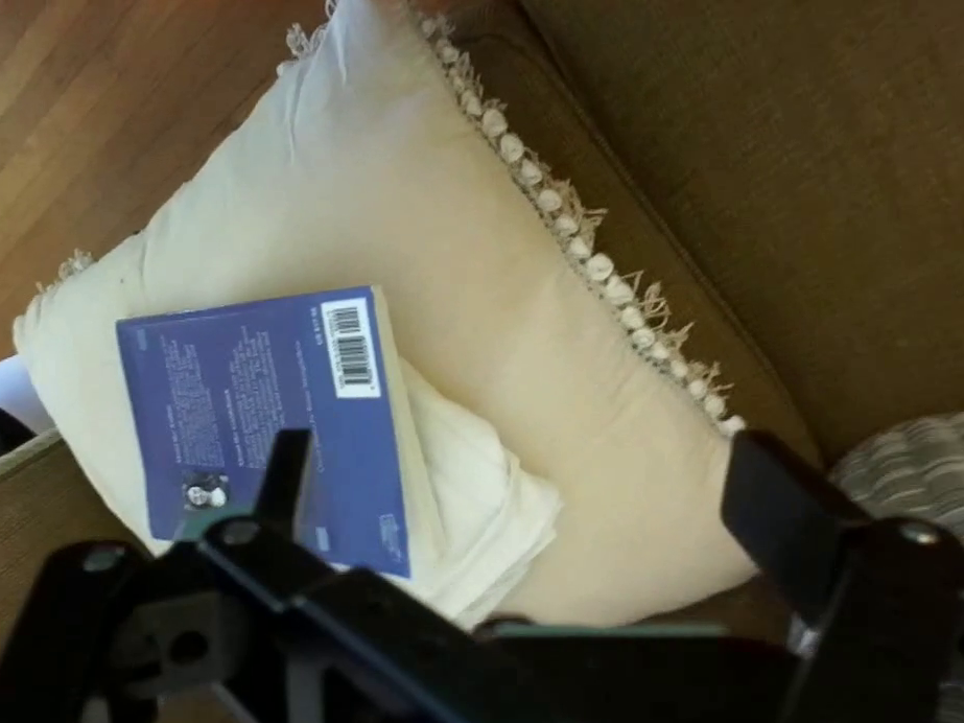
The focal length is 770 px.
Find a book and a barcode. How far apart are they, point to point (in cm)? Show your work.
Book: at (248, 369), depth ~ 45.3 cm
Barcode: at (350, 348), depth ~ 39.8 cm
Offset in the image plane ~ 6.3 cm
Depth offset = 45.3 - 39.8 = 5.5 cm
Total distance = sqrt(offset in the image plane**2 + depth offset**2) = sqrt(6.3**2 + 5.5**2) = 8.4 cm
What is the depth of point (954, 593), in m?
0.10
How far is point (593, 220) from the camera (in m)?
0.48
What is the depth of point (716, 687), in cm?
8.7
